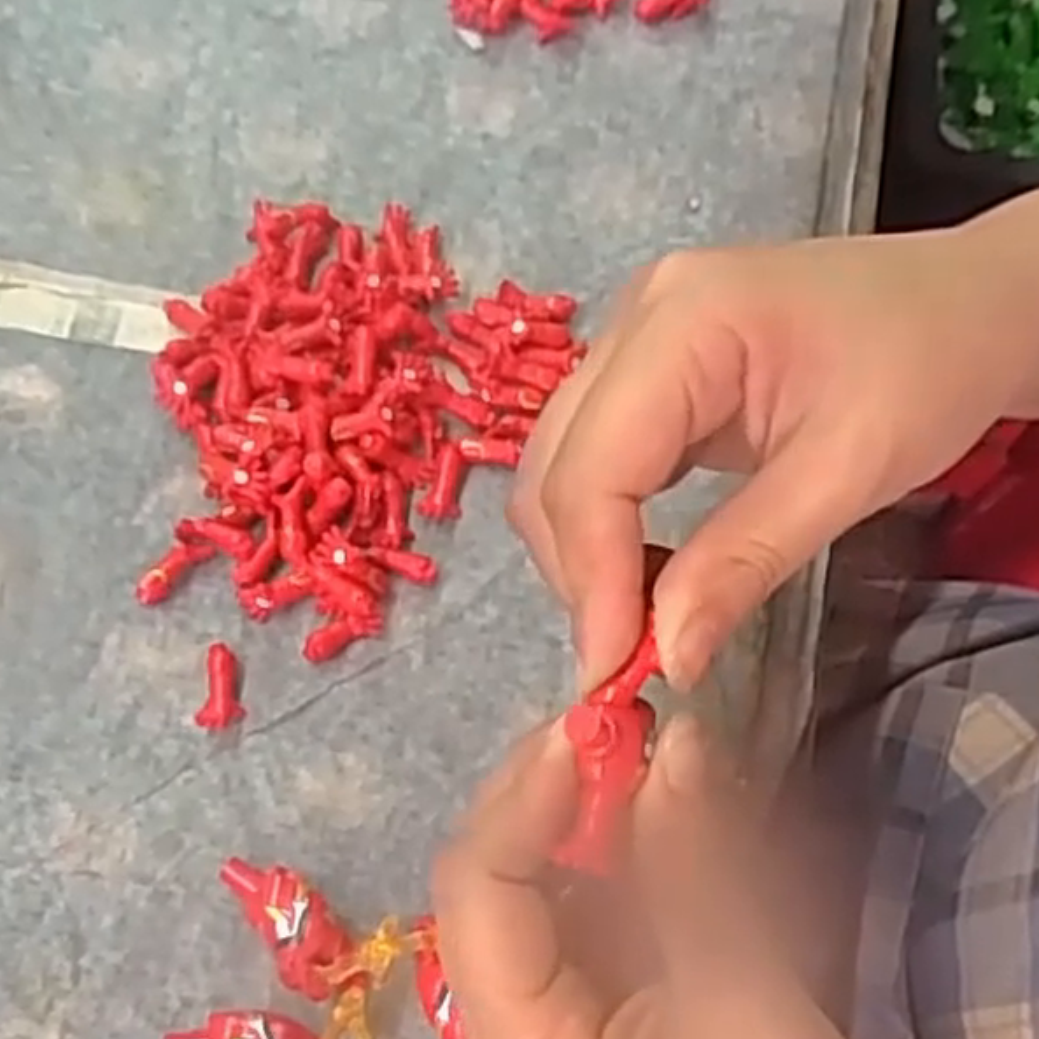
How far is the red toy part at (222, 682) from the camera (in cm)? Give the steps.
Opposite edges: (226, 643), (209, 733)
Physical size ~ 2.4 cm
Size in pixels = sqrt((226 - 209)**2 + (733 - 643)**2) = 92 px
Focal length ~ 1250 px
Depth = focal length * physical size / size in pixels = 1250 * 2.4 / 92 = 32.6 cm
